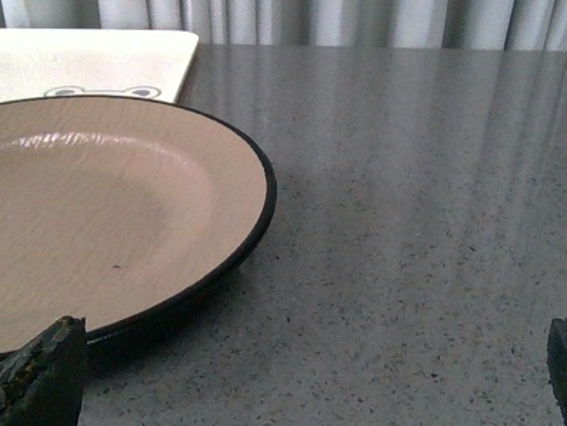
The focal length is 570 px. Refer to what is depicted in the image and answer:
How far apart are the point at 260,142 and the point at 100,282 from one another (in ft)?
0.682

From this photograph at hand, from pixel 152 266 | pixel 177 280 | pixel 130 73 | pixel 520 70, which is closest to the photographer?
pixel 177 280

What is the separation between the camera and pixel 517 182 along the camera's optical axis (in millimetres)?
387

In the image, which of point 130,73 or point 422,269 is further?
point 130,73

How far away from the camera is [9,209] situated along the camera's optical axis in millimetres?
296

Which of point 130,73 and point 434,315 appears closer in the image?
point 434,315

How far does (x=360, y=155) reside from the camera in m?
0.416

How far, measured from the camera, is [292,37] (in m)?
0.679

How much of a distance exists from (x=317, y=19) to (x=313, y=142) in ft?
0.975

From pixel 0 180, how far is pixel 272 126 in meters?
0.214

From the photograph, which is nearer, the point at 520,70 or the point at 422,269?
the point at 422,269

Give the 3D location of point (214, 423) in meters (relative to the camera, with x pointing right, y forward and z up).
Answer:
(-0.025, 0.207, -0.077)

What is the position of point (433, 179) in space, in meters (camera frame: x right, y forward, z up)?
(0.100, 0.385, 0.023)

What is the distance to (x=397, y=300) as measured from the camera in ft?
0.898

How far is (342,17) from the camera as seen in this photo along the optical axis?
66.2cm

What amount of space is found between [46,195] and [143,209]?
0.059 metres

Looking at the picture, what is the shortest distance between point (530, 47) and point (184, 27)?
1.343ft

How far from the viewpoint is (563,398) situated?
0.319 feet

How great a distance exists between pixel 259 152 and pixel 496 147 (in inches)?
8.79

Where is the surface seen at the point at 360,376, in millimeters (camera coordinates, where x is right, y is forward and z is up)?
(31, 230, -65)

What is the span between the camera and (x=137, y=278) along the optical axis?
9.84 inches

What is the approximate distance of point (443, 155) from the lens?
0.420m

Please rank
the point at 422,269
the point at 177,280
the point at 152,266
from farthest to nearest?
the point at 422,269 → the point at 152,266 → the point at 177,280
